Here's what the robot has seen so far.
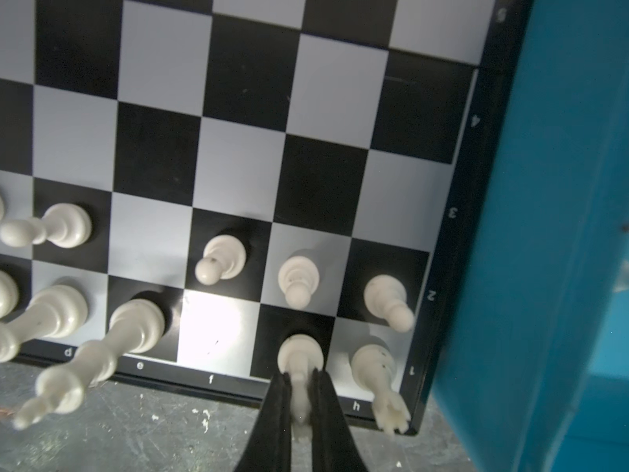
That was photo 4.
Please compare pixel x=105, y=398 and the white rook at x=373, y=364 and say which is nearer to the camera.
white rook at x=373, y=364
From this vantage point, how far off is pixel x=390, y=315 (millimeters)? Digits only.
89
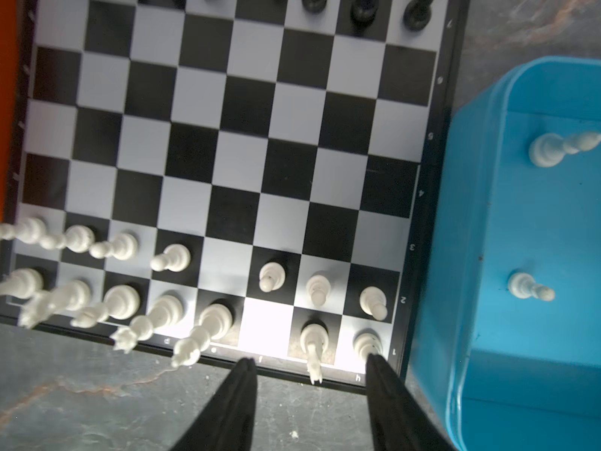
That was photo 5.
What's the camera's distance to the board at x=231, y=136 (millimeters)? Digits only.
161
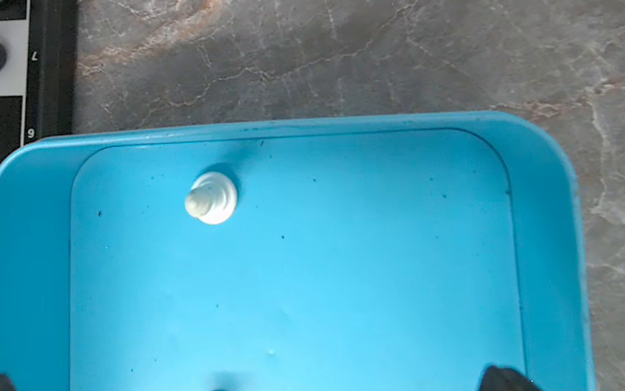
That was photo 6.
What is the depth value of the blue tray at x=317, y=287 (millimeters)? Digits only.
205
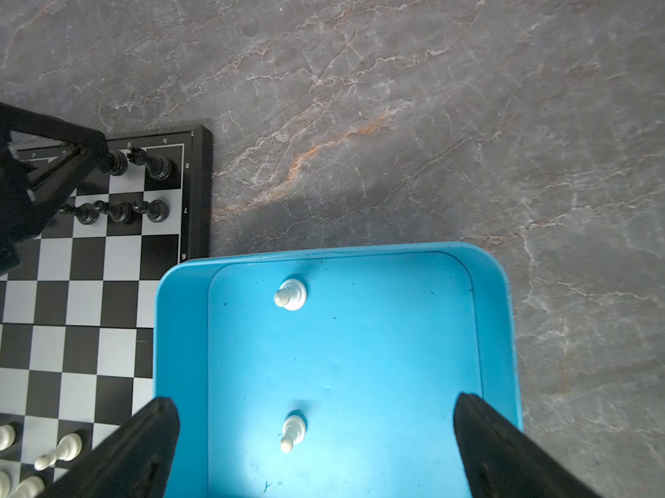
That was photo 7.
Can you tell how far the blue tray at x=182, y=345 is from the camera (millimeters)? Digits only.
178
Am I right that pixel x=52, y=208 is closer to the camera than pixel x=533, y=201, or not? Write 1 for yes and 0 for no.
1
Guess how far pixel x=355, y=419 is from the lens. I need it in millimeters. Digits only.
193
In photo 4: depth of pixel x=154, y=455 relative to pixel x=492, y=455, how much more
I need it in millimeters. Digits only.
47
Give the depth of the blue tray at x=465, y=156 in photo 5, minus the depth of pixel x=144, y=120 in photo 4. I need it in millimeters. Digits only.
34
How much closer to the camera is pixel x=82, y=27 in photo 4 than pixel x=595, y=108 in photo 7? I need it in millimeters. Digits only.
102
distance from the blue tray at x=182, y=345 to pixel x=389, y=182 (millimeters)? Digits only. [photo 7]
170
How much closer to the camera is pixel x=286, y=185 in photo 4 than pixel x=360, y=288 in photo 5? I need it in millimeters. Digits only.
58
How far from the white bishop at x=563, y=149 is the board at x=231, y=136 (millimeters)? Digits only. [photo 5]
200
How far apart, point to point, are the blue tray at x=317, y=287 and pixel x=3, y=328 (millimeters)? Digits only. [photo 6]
115
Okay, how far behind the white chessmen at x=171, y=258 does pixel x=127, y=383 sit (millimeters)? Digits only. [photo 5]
35
